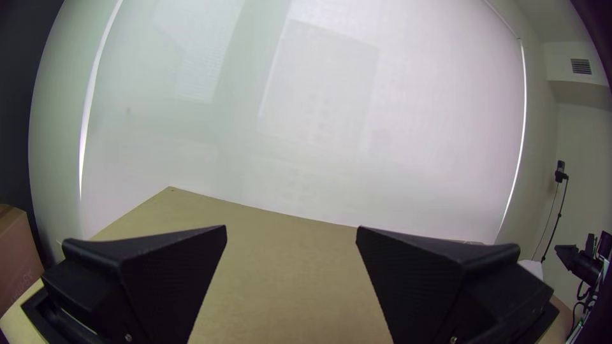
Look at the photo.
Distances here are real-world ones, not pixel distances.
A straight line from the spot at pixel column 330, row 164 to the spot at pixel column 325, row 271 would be 30.4 cm long.
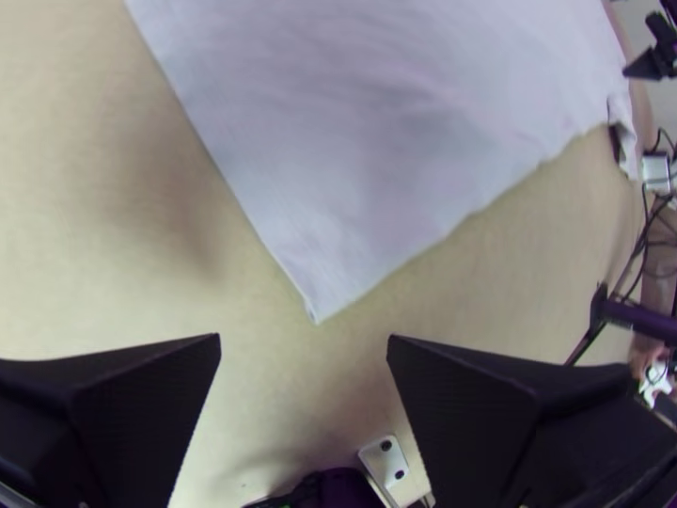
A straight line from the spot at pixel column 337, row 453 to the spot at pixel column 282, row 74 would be 21.2 cm long.
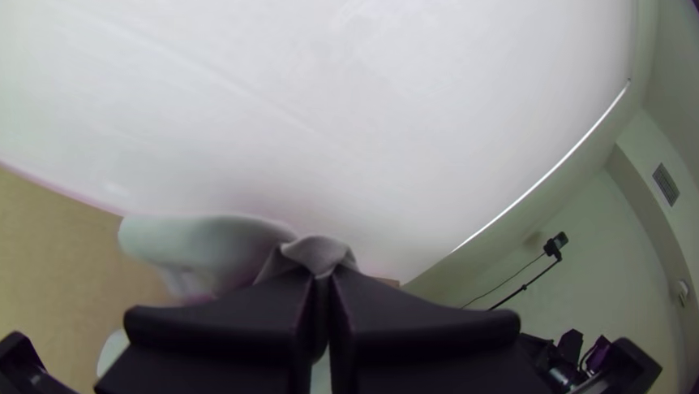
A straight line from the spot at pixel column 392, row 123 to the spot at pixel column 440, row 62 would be 11.7 cm long.
